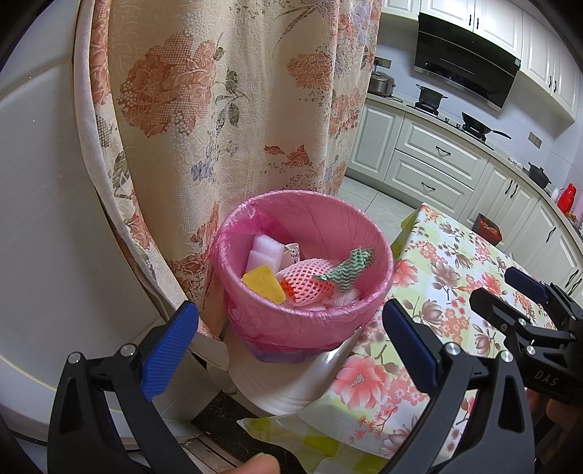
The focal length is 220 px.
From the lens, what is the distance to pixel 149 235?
18.3 cm

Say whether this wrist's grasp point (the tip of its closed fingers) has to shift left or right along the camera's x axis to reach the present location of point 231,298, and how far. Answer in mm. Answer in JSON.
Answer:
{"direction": "left", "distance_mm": 69}

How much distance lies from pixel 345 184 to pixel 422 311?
1.647 m

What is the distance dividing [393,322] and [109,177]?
20.7cm

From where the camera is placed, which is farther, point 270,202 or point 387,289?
point 270,202

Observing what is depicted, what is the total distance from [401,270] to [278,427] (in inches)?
13.33

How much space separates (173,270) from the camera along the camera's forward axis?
0.234m

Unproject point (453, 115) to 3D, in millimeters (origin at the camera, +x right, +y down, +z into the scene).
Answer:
(1494, -1139, 1415)

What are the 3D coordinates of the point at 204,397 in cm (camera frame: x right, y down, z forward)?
(-28.4, 52.3, 57.6)

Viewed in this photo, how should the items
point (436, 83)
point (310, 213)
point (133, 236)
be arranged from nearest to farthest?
1. point (133, 236)
2. point (310, 213)
3. point (436, 83)

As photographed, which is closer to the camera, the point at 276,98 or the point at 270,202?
the point at 276,98

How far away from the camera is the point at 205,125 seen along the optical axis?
7.18 inches

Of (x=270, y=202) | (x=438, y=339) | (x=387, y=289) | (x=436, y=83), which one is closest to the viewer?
(x=438, y=339)

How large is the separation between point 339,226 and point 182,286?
0.275 meters

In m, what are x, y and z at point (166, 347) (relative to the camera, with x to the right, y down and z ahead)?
(-0.052, 0.045, 0.076)

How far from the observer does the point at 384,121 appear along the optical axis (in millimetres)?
1447

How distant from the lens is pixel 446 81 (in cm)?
124.4

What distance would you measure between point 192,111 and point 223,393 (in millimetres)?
823

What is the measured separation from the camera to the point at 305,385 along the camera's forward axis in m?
0.331

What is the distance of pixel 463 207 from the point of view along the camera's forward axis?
1.395 m

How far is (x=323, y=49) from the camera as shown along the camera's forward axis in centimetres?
24.4

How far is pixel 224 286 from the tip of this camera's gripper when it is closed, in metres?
0.145

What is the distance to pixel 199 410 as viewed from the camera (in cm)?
56.6

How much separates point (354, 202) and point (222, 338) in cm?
149.4

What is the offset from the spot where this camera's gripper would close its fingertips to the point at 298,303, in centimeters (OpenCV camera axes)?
(1.4, 6.4, 21.2)

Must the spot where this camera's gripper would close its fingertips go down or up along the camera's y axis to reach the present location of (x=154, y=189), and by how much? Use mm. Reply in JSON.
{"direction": "up", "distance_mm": 81}

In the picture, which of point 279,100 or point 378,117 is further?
point 378,117
